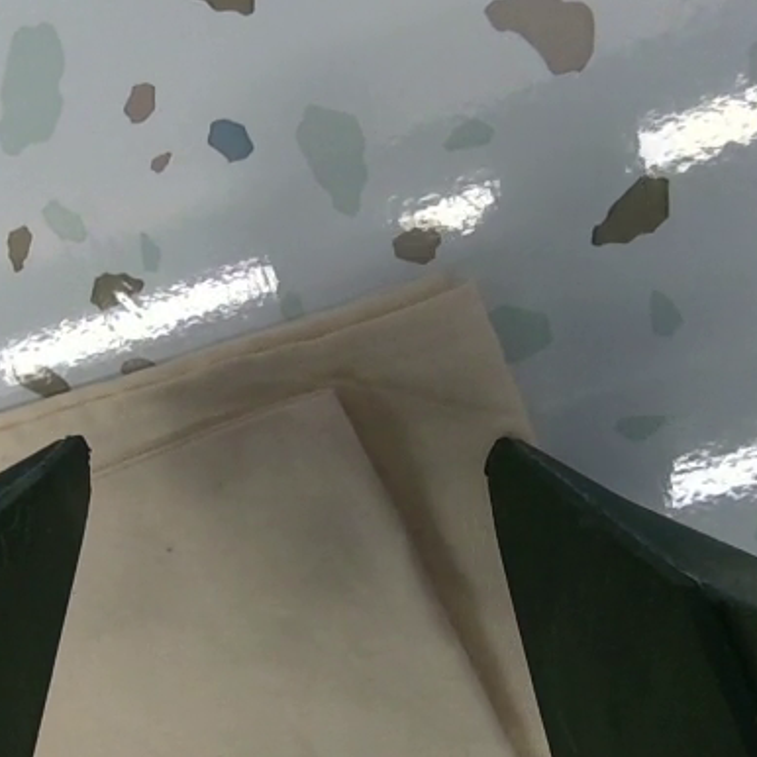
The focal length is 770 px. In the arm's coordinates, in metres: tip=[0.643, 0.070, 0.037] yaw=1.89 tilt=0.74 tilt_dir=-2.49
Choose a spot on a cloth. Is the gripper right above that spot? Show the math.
Cloth: at (408, 357)
Spot straight below the gripper: (308, 439)
Offset right in the picture ≈ 0.021 m
Offset up in the picture ≈ 0.018 m
Picture right, in the arm's axes = (cos(yaw), sin(yaw)) = (cos(1.89), sin(1.89)) = (-0.314, 0.949)
Picture up, in the arm's axes = (-sin(yaw), cos(yaw)) = (-0.949, -0.314)
Move = offset right · picture right + offset up · picture up = 0.021 · (-0.314, 0.949) + 0.018 · (-0.949, -0.314) = (-0.024, 0.014) m
Target = tip + move = (0.643, 0.070) + (-0.024, 0.014) = (0.619, 0.084) m
Distance to move = √((-0.024)² + 0.014²) = 0.028 m
Lined up (within 0.02 m)? 0.028 ≥ 0.02, so no
